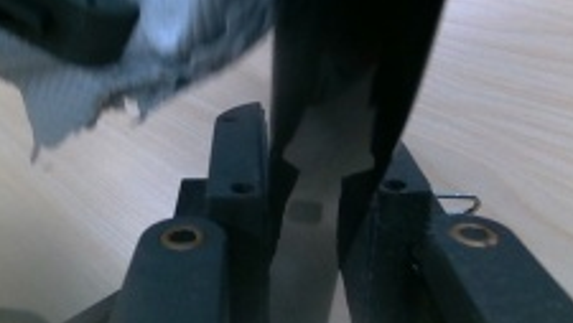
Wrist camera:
1. If I'm looking through this camera, how far away is the point at [424, 321]? In mm, please.
approximately 84 millimetres
2. Which is nearer to us in this shot, the point at [57, 128] or the point at [136, 288]?
the point at [136, 288]
3. Distance of the point at [24, 130] from the lens? In mm, please.
approximately 301 millimetres
